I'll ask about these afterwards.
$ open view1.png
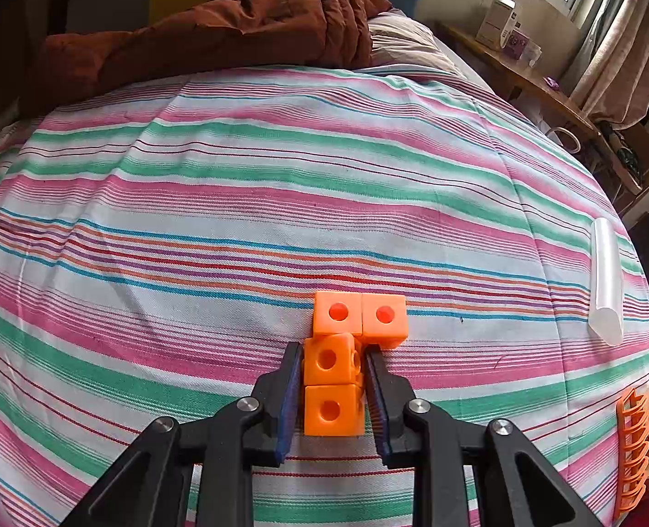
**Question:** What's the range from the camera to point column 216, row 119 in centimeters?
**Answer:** 19.1 centimeters

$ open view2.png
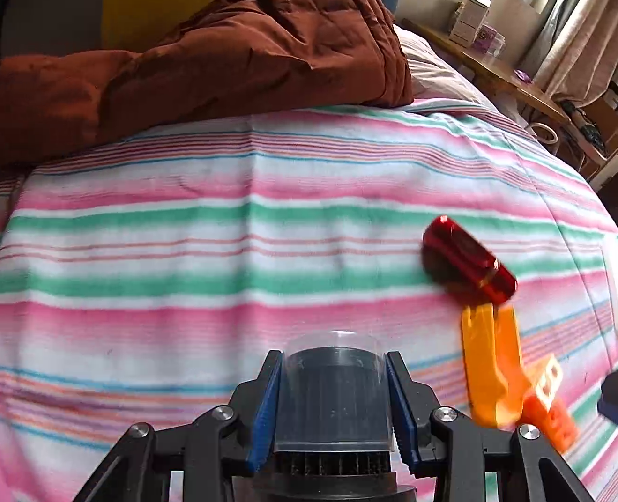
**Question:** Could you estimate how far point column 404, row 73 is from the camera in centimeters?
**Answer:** 28.3 centimeters

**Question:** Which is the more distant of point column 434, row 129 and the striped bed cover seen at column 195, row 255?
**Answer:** Point column 434, row 129

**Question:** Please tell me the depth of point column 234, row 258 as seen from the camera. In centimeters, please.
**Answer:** 15.0 centimeters

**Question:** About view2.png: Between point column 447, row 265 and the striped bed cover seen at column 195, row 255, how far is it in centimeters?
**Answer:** 15.5 centimeters

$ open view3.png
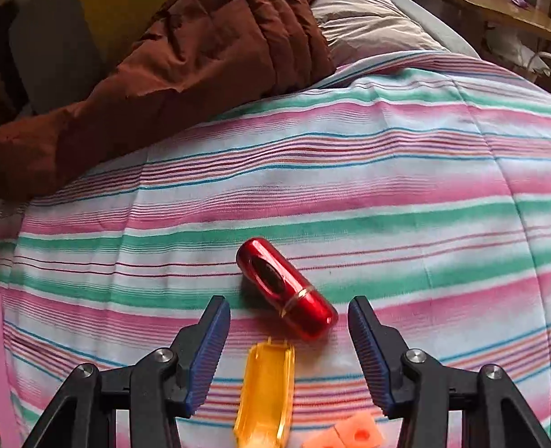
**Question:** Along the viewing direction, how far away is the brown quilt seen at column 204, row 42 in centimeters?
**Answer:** 24.0 centimeters

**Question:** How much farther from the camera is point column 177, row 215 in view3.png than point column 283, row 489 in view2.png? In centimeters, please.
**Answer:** 15.1 centimeters

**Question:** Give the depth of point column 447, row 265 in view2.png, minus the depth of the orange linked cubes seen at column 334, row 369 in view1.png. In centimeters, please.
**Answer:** 7.4 centimeters

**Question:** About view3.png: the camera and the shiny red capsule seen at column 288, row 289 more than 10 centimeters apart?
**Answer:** Yep

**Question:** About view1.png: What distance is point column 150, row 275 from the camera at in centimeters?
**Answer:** 12.7 centimeters

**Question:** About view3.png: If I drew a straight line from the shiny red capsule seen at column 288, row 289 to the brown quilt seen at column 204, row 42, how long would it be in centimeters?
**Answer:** 25.7 centimeters

